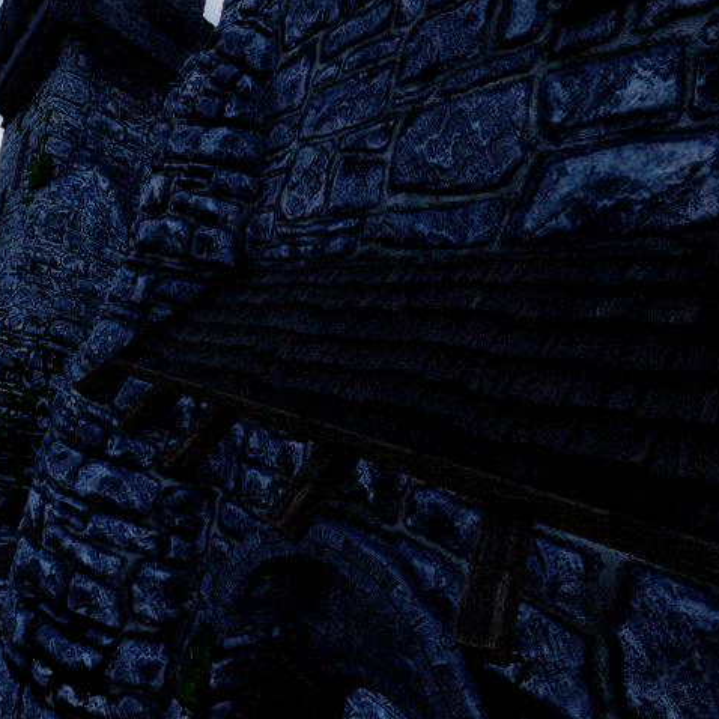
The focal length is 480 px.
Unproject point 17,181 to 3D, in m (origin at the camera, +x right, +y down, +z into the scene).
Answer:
(-11.42, -5.84, 17.03)

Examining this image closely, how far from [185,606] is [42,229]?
43.7 feet

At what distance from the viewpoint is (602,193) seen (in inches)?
114

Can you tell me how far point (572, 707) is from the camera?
7.71 ft

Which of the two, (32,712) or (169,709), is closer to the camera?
(169,709)

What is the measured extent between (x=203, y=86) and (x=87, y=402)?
411 centimetres

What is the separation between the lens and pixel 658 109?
2.78 meters

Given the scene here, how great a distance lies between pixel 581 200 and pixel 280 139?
3711 millimetres

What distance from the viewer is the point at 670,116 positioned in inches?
107

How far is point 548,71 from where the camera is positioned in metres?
3.34

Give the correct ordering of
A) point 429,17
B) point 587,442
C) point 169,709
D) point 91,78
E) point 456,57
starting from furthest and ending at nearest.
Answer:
point 91,78 → point 169,709 → point 429,17 → point 456,57 → point 587,442

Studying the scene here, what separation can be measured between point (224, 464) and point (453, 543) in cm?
293

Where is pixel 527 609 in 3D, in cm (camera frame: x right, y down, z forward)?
(97, 145, 263)

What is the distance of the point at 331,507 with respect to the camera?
153 inches

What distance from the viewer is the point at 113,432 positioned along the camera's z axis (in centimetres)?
555

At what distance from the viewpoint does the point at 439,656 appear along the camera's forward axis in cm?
284

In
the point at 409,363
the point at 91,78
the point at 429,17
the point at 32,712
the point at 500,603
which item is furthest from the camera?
the point at 91,78

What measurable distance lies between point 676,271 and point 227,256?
14.6 feet

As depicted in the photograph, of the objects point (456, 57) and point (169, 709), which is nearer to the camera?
point (456, 57)

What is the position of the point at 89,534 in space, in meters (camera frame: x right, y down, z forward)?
(-2.97, 1.95, 5.19)

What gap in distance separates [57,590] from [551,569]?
5.35m

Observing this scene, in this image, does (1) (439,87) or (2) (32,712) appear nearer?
(1) (439,87)

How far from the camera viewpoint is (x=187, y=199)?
5.87m
